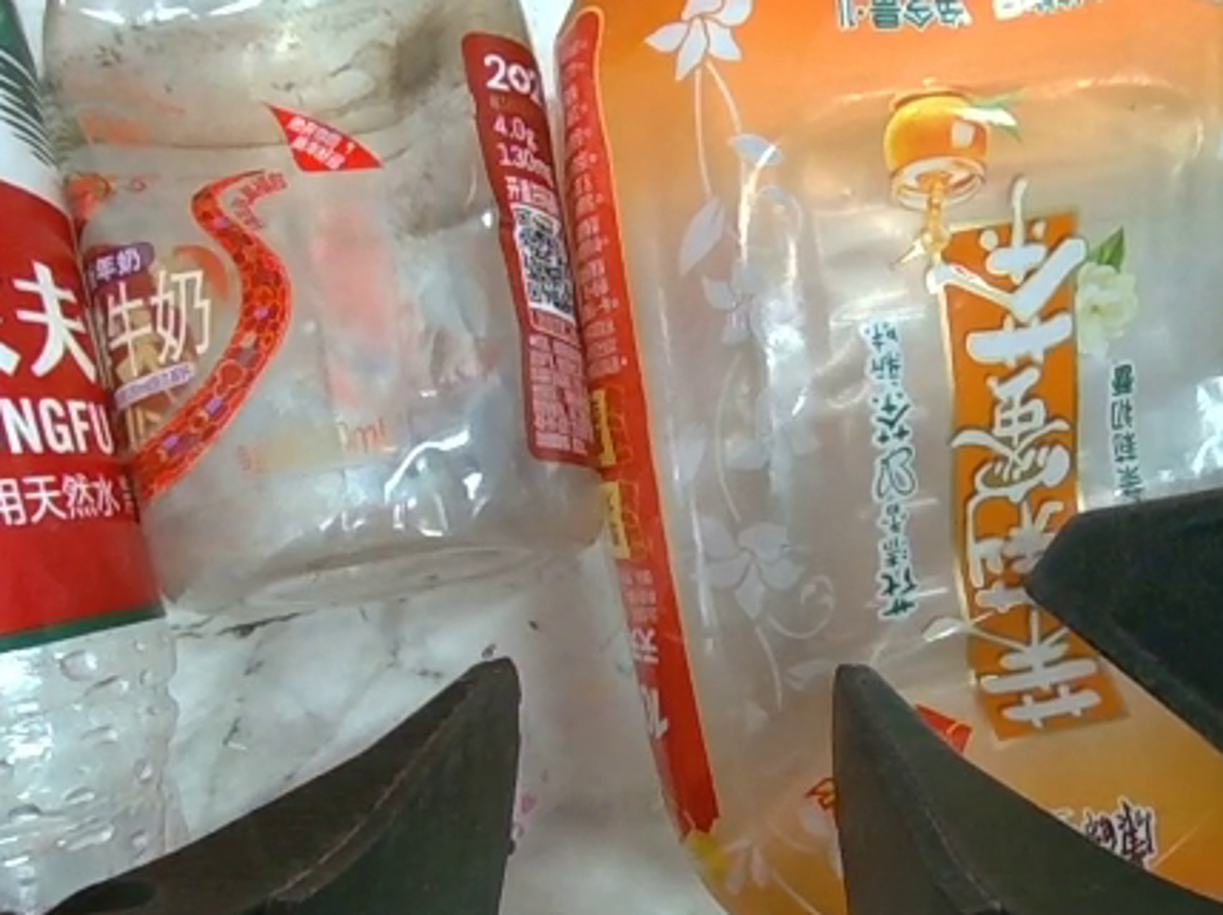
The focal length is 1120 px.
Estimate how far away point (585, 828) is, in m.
0.20
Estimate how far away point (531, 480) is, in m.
0.14
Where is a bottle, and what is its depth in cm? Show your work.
Location: (292, 66)
Edge pixels: (84, 250), (553, 172)
Size in the image = √((553 − 84)² + (250 − 172)²) = 475 px
Actual size ≈ 5.7 cm
Depth = focal length × actual size / size in the image = 1120 × 5.7 / 475 = 13.4 cm
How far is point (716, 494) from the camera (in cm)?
14.0
